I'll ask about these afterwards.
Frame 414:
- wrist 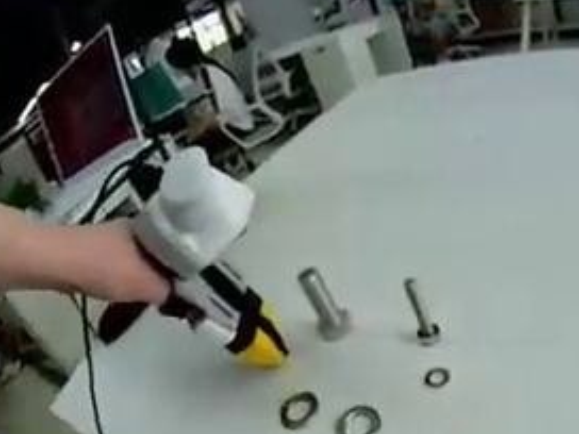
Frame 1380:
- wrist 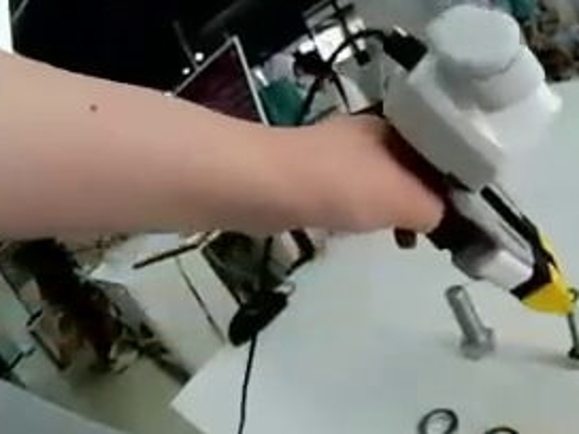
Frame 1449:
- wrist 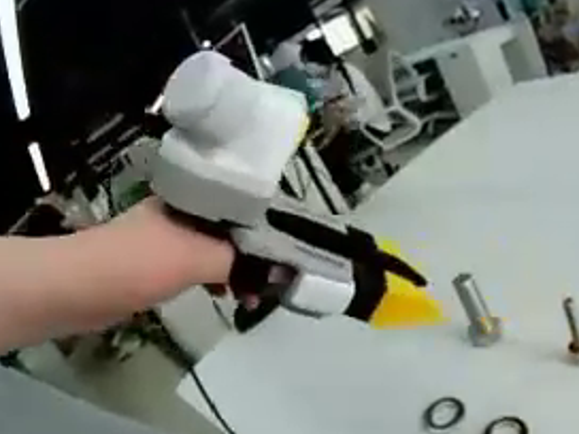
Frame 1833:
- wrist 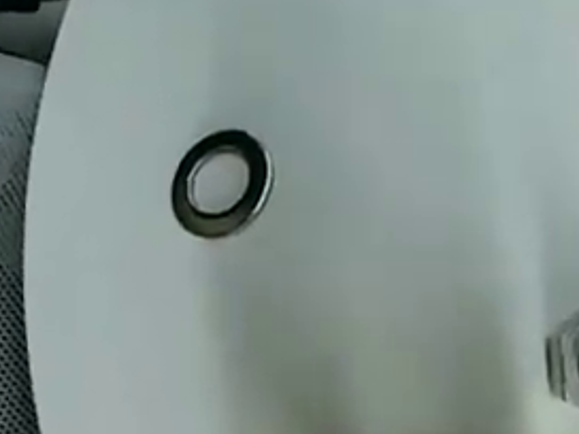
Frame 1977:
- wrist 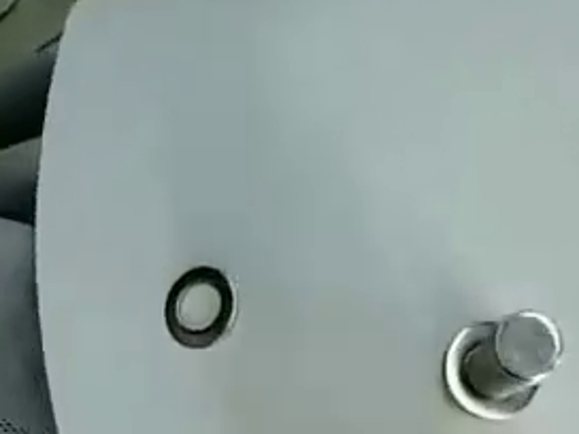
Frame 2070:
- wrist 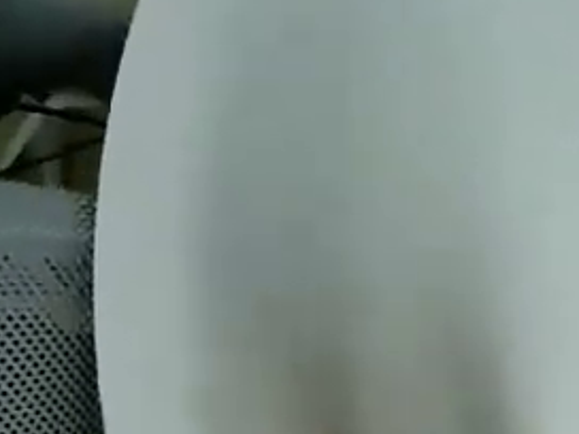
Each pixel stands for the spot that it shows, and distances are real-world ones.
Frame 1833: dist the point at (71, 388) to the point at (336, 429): 10.4 centimeters
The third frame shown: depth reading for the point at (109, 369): 389.7 centimeters
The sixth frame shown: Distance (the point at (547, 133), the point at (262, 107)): 9.0 centimeters
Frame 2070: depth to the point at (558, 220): 11.3 centimeters
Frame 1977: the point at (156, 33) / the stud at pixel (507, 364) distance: 32.0 centimeters
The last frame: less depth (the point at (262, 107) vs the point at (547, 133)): the point at (547, 133)
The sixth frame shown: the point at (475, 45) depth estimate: 13.4 centimeters
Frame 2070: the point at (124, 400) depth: 13.8 centimeters
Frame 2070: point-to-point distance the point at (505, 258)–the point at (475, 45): 7.3 centimeters
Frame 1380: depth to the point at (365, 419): 37.0 centimeters
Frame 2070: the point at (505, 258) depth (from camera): 11.5 centimeters
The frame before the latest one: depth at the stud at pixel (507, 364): 9.5 centimeters
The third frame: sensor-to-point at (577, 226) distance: 42.5 centimeters
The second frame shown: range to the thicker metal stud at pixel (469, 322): 35.0 centimeters
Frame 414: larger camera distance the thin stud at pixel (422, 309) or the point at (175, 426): the point at (175, 426)
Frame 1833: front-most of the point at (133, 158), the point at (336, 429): the point at (336, 429)
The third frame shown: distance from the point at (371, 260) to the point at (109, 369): 424.7 centimeters
